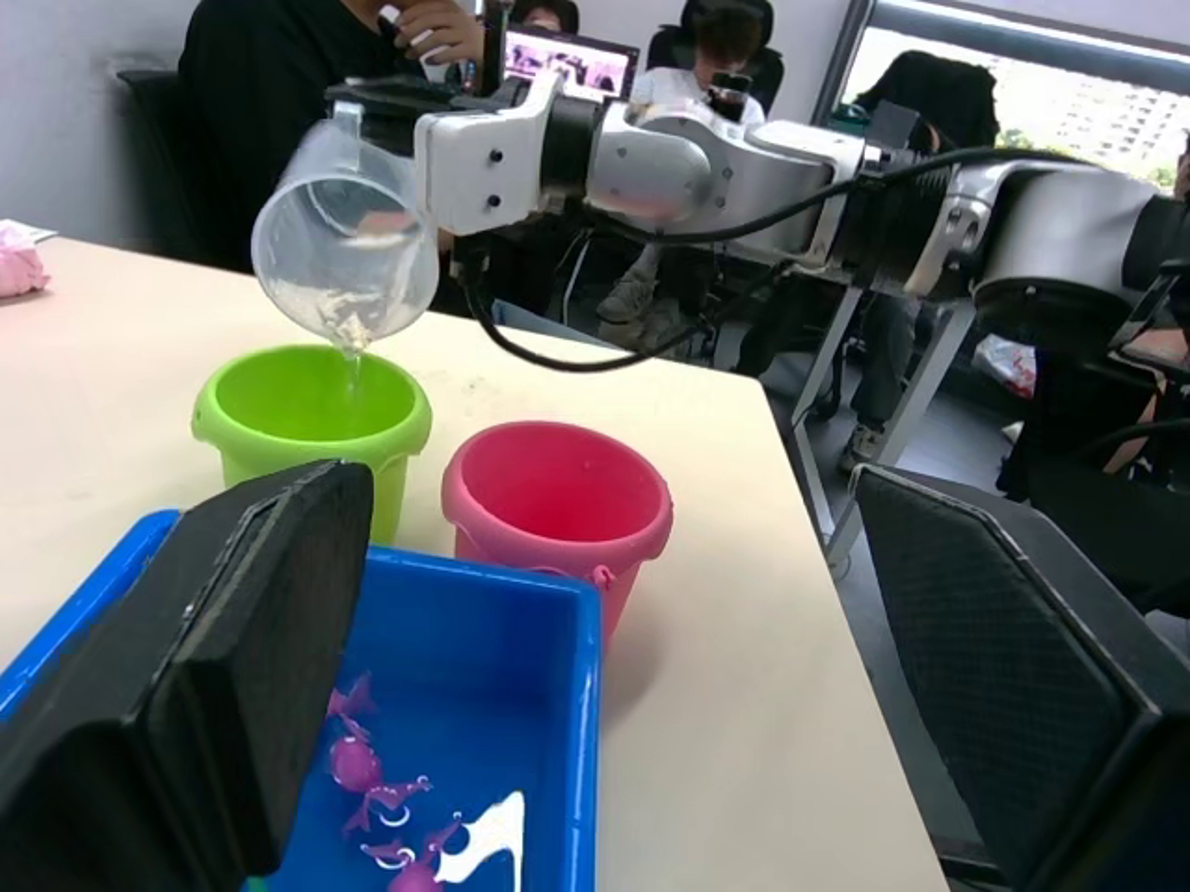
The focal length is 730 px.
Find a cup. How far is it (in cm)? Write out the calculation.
Pixel: (348, 235)
Edges: (273, 195), (433, 291)
Size in the image = √((433 - 273)² + (291 - 195)²) = 187 px
Real size ≈ 8.0 cm
Depth = focal length · real size / size in the image = 730 · 8.0 / 187 = 31.2 cm
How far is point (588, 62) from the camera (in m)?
1.248
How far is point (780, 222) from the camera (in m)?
0.317
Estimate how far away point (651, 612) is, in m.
0.417
